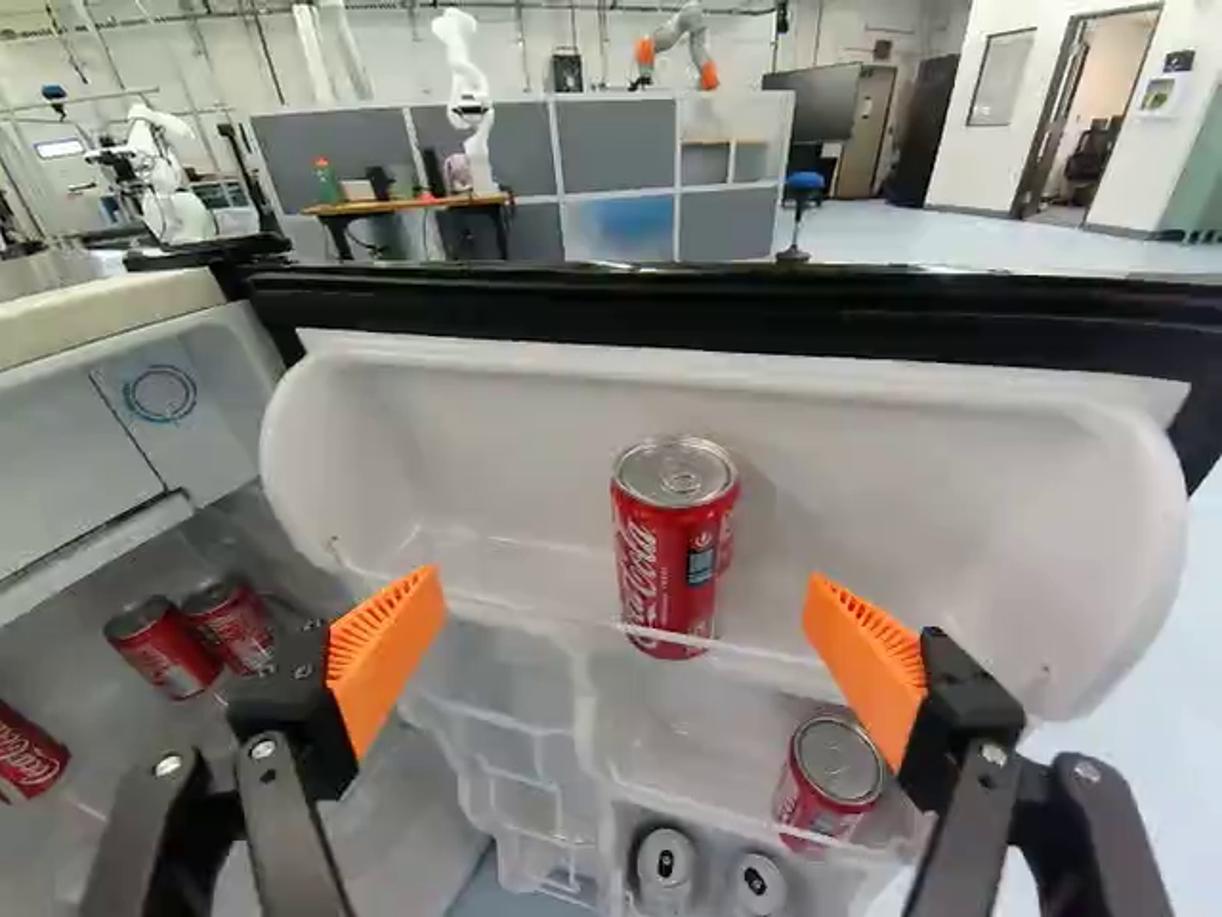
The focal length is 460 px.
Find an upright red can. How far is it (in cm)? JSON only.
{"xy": [669, 554], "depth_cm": 19.0}
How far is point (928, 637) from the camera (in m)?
0.132
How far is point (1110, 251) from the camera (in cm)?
448.5
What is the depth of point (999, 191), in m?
6.206
